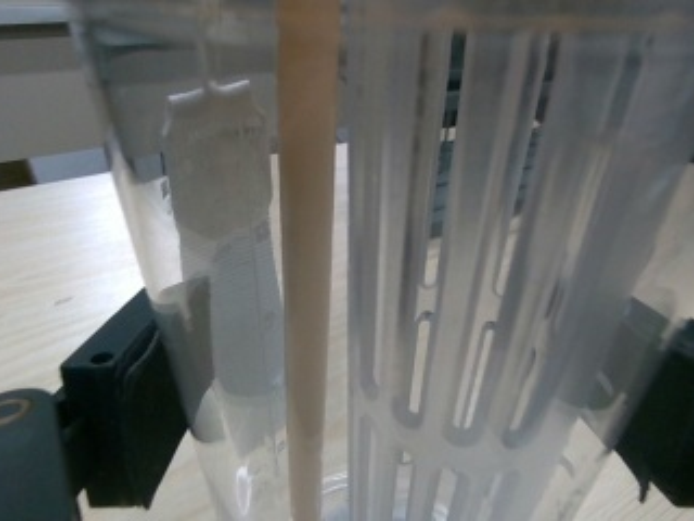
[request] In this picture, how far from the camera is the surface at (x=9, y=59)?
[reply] 125.1 centimetres
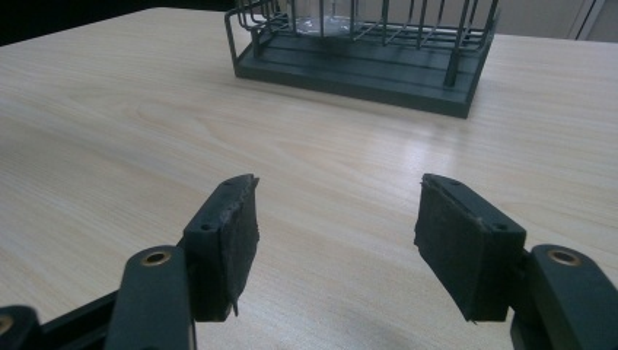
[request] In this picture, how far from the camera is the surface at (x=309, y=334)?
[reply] 13.0 centimetres
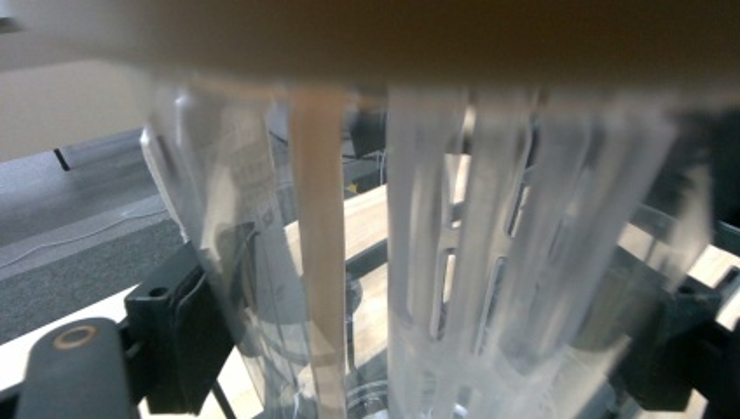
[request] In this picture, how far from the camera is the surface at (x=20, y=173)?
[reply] 161.4 centimetres
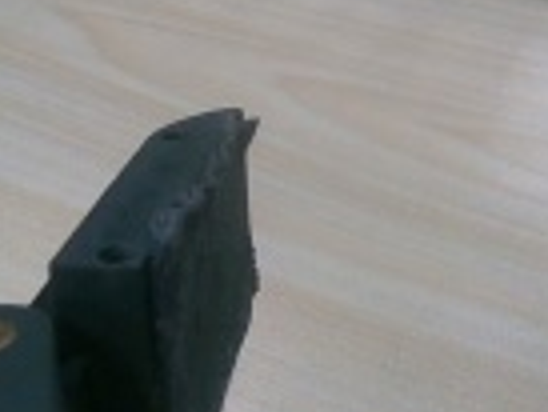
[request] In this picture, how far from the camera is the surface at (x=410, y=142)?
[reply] 21.9 centimetres
